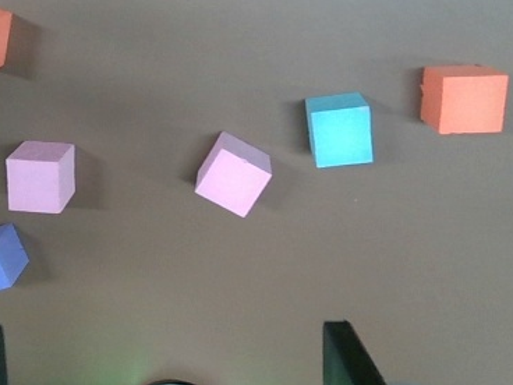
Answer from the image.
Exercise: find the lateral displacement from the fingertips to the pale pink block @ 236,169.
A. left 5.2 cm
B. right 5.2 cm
B. right 5.2 cm
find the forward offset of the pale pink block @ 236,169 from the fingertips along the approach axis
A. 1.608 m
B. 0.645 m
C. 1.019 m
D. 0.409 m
D. 0.409 m
